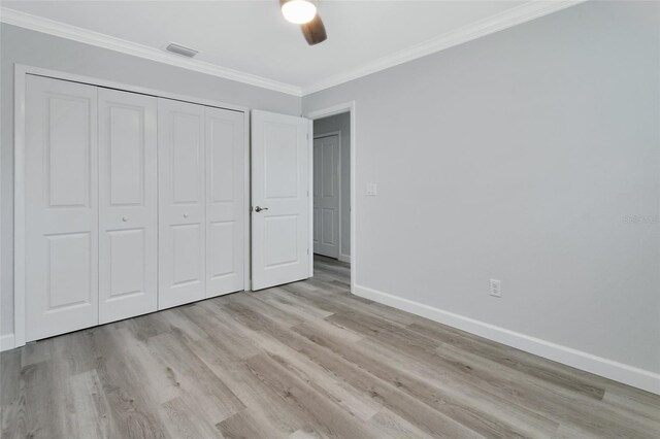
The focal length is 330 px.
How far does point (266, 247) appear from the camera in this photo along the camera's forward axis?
3.87 meters

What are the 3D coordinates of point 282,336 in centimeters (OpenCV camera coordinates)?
(-38, 93, 265)

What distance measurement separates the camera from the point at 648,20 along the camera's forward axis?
6.24ft

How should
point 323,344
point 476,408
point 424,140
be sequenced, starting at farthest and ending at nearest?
1. point 424,140
2. point 323,344
3. point 476,408

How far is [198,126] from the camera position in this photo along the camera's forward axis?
3342 mm

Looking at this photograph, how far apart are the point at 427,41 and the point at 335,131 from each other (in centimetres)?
289

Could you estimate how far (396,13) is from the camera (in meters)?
2.44

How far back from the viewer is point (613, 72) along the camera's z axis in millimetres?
2027

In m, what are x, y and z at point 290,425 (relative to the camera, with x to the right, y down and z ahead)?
(-0.20, 1.02, 1.65)

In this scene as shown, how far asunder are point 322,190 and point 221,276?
2.83 meters

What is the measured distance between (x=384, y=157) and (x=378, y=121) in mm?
372

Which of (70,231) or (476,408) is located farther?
(70,231)

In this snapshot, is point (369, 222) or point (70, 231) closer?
point (70, 231)

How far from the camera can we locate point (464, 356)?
235 cm

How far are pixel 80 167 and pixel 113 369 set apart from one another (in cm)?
162

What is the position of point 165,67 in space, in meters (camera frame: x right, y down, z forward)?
(-1.55, -1.43, 3.15)

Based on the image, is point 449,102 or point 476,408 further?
point 449,102

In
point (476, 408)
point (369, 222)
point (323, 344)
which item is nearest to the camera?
point (476, 408)

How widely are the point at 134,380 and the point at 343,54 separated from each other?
307 centimetres

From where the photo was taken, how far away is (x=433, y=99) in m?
2.92

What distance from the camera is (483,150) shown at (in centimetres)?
262

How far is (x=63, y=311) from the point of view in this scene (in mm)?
2664

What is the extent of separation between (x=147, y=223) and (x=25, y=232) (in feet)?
2.75
